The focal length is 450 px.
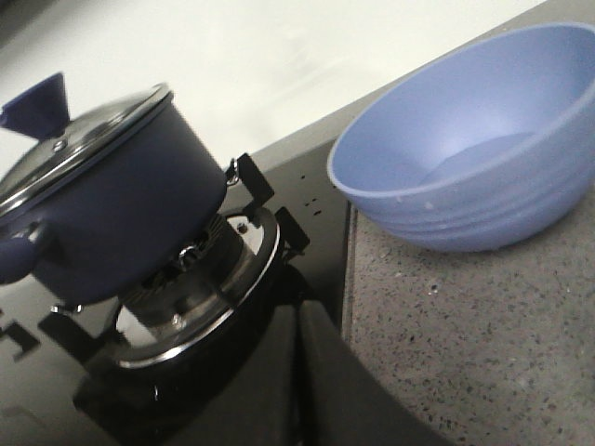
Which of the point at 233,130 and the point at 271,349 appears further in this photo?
the point at 233,130

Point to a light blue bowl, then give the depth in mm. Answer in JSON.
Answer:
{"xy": [474, 150], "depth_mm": 309}

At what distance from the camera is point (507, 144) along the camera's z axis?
29.4 centimetres

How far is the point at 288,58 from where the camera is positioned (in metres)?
0.557

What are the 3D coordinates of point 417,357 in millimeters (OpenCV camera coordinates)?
(57, 70, 223)

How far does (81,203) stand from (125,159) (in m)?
0.038

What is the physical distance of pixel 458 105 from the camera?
12.12 inches

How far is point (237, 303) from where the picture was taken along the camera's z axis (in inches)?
12.95

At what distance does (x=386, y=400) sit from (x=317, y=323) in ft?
0.097

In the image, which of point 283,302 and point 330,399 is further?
point 283,302

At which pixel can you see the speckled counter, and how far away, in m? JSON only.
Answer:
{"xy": [465, 345], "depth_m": 0.214}

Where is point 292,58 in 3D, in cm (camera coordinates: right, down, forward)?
(-1.1, -19.0, 55.7)

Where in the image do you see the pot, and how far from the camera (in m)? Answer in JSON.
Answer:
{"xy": [112, 214], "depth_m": 0.286}

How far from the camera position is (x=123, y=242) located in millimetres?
292

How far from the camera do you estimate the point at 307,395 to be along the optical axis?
9.0 cm

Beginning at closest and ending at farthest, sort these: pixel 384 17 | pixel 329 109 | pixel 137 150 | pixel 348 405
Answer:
pixel 348 405 < pixel 137 150 < pixel 384 17 < pixel 329 109

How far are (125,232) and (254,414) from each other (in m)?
0.248

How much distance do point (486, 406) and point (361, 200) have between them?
0.104 metres

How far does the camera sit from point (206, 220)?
1.071 feet

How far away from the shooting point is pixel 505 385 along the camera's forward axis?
0.624ft
